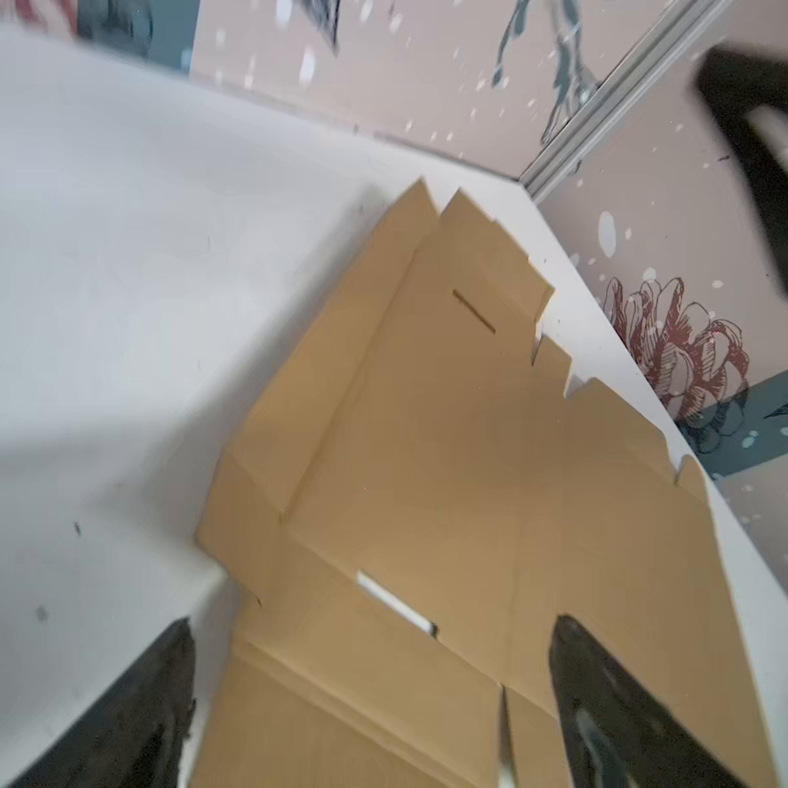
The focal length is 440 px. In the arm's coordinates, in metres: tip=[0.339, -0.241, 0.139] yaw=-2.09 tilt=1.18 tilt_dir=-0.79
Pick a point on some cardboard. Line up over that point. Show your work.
Cardboard: pixel (414, 466)
Spot straight below the gripper: (201, 682)
Gap right in the picture ≈ 0.112 m
Gap up in the picture ≈ 0.120 m
Picture right, in the arm's axes = (cos(yaw), sin(yaw)) = (cos(-2.09), sin(-2.09)) = (-0.496, -0.868)
Picture up, in the arm's axes = (-sin(yaw), cos(yaw)) = (0.868, -0.496)
Move = gap right · picture right + gap up · picture up = 0.112 · (-0.496, -0.868) + 0.120 · (0.868, -0.496) = (0.049, -0.157) m
Goal = tip + move = (0.339, -0.241) + (0.049, -0.157) = (0.388, -0.398) m
Length of the move = √(0.049² + (-0.157)²) = 0.164 m
Lined up before the move (within 0.02 m)? 0.164 ≥ 0.02, so no
